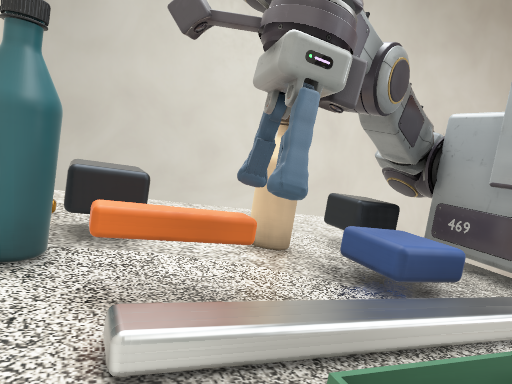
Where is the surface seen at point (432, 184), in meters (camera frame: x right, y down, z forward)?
(0.278, -0.012, 0.597)

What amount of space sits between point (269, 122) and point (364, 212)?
0.28 meters

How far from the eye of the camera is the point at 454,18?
242.9 centimetres

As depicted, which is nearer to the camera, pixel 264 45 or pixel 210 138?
pixel 264 45

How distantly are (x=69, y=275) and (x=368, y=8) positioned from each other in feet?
7.56

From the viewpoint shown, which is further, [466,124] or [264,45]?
[466,124]

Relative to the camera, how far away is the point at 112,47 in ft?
5.38

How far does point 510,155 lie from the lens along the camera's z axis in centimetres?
44.8

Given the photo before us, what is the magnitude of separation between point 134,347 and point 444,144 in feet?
1.83

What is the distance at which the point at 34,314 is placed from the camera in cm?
21.7

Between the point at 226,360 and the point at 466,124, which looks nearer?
the point at 226,360

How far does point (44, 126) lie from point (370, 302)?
272 millimetres

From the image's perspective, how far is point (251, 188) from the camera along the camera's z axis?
2015 mm

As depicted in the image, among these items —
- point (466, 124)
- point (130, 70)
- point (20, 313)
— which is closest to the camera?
point (20, 313)

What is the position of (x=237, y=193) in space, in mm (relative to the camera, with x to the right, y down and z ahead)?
(-97, 8, 1986)

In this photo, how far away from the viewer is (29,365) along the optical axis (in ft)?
0.56

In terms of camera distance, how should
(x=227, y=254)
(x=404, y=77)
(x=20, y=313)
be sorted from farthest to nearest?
(x=404, y=77) → (x=227, y=254) → (x=20, y=313)

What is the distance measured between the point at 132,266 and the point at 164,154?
5.024 ft

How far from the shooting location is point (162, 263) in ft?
1.14

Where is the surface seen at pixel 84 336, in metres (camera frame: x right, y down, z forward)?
(-0.092, 0.077, 0.202)

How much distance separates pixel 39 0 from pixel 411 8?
2468 millimetres

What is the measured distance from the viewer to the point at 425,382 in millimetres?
159

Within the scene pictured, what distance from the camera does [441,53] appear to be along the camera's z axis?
2428 millimetres
